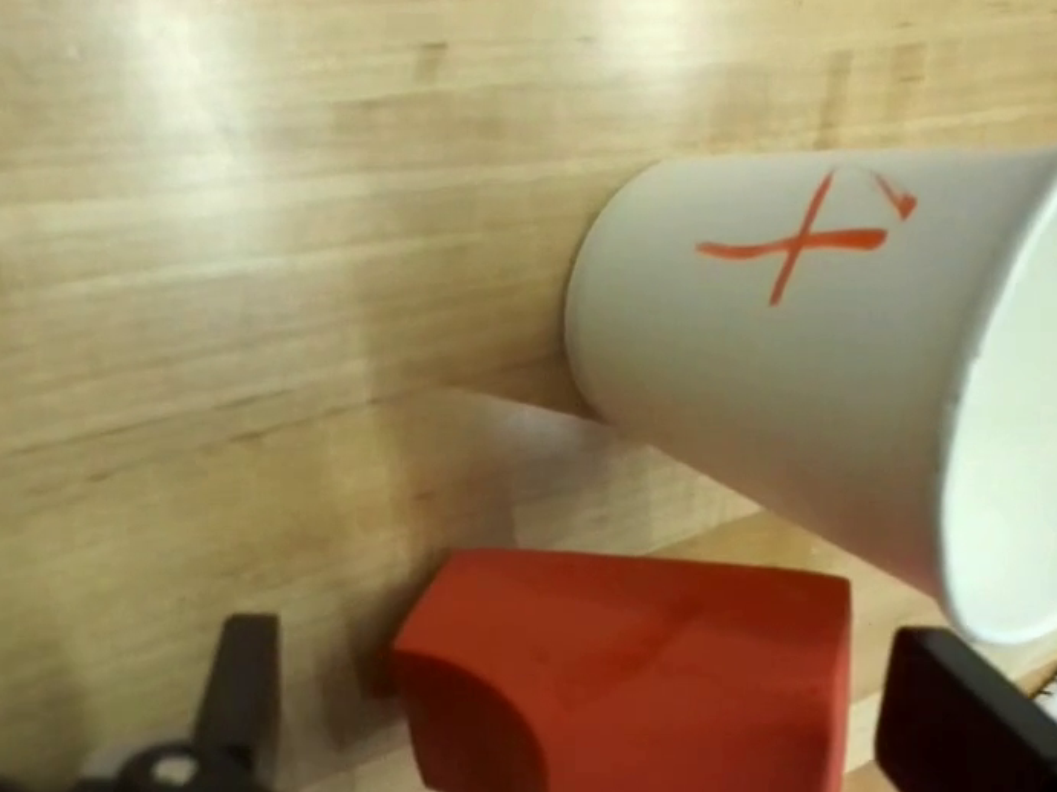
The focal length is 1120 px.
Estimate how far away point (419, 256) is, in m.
0.199
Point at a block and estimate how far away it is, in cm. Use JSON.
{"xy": [687, 725], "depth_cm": 16.8}
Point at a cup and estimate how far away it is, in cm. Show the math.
Pixel: (808, 327)
Edge pixels: (893, 150), (929, 593)
Size in pixels = √((929 − 893)² + (593 − 150)²) = 444 px
Real size ≈ 6.8 cm
Distance = focal length × real size ÷ size in pixels = 1120 × 6.8 ÷ 444 = 17.2 cm
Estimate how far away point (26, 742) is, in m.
0.192
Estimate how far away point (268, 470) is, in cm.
19.8
